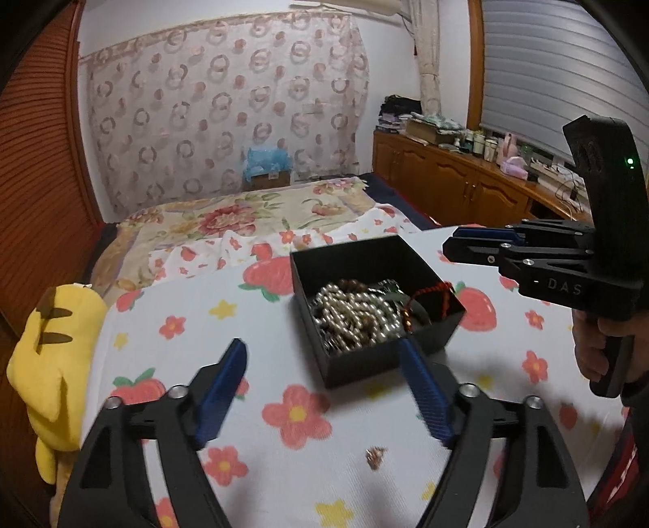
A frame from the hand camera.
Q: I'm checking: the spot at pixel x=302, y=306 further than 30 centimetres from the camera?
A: no
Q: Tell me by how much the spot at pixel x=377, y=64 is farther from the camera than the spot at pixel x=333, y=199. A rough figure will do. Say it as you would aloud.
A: thirty-six centimetres
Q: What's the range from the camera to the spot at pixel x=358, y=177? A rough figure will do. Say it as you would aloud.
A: one hundred forty-three centimetres
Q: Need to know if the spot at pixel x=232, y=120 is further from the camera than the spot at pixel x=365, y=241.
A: yes
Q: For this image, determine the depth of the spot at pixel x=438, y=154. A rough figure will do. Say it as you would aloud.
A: one hundred forty-one centimetres
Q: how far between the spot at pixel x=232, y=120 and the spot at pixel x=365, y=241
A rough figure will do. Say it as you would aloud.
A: one hundred eighty-eight centimetres
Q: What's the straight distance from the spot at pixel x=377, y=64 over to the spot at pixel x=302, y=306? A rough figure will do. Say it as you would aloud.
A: two hundred thirty-five centimetres
